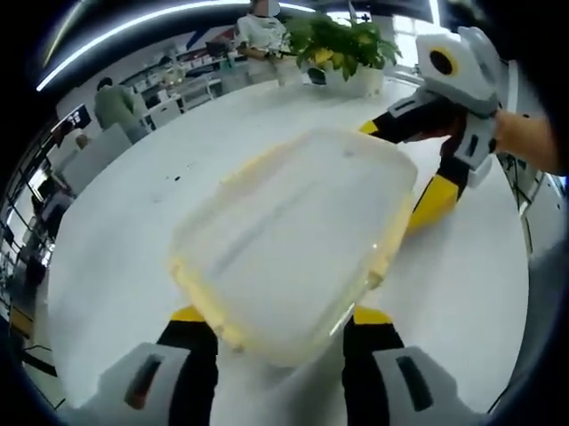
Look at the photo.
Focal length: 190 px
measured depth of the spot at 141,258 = 186mm.
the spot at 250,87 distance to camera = 828mm.
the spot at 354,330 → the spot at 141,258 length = 240mm.
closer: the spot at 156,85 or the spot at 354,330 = The spot at 354,330.
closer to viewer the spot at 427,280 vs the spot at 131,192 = The spot at 427,280.
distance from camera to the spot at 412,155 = 245mm.
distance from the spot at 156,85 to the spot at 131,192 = 4937mm.
